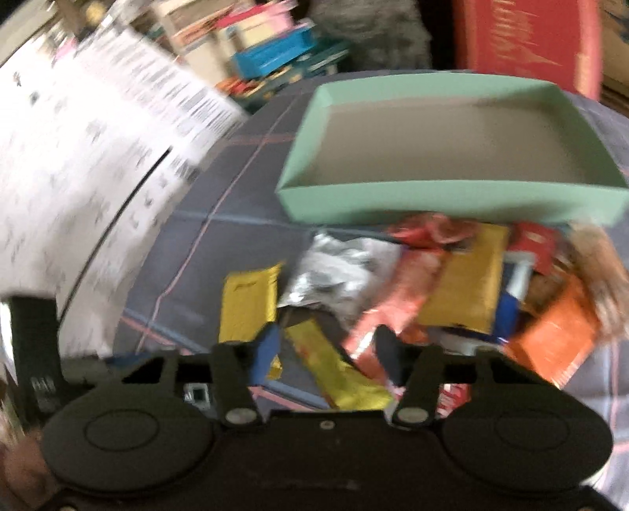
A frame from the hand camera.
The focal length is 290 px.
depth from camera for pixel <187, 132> approximately 0.525 m
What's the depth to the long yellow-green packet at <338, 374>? approximately 0.189 m
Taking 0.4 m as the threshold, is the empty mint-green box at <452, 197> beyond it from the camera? nope
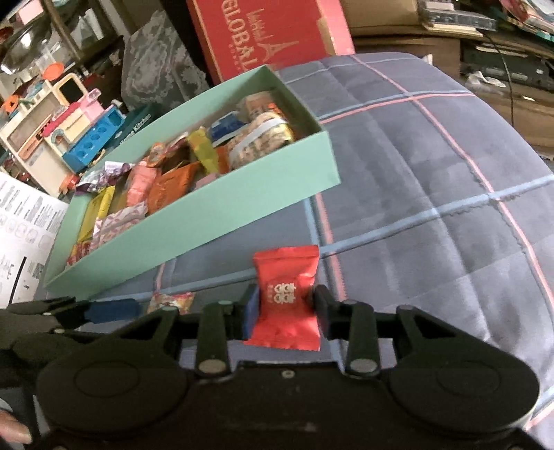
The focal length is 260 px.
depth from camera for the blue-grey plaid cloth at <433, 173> approximately 0.196 m
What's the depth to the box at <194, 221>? approximately 0.211 m
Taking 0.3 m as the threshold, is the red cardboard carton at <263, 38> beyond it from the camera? yep
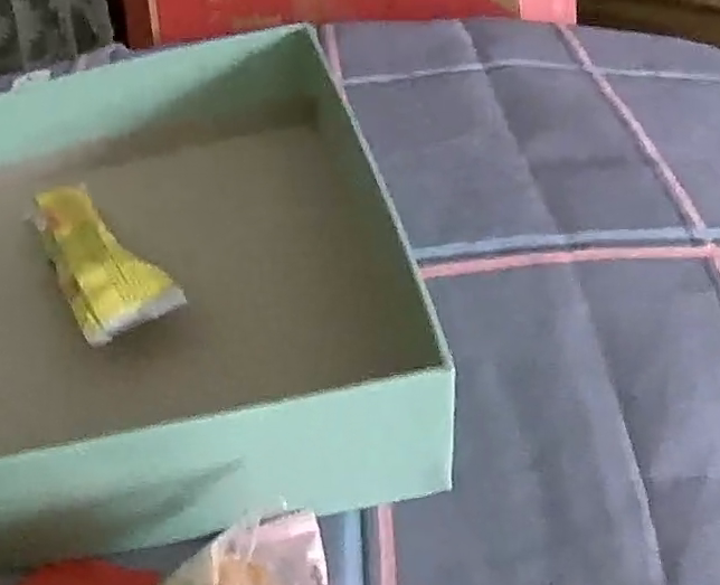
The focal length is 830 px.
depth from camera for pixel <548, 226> approximately 0.358 m
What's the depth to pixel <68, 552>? approximately 0.248 m
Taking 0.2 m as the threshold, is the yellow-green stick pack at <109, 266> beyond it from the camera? yep
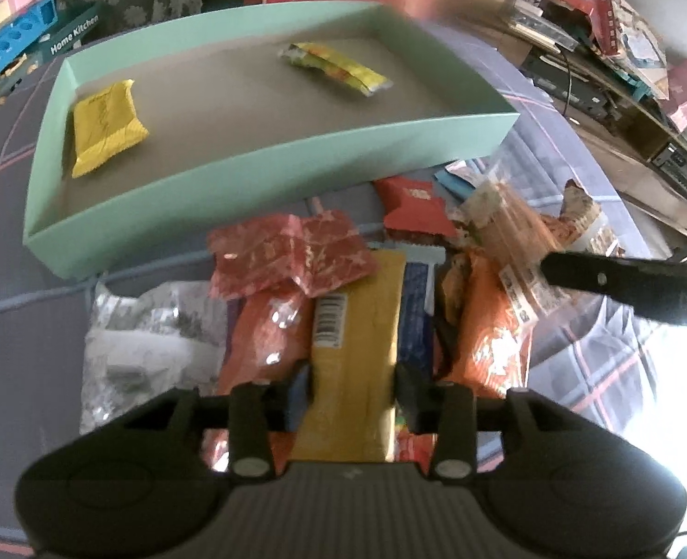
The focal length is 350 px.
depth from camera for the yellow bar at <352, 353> approximately 0.142 m
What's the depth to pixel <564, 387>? approximately 0.205 m
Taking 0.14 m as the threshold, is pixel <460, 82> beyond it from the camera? yep
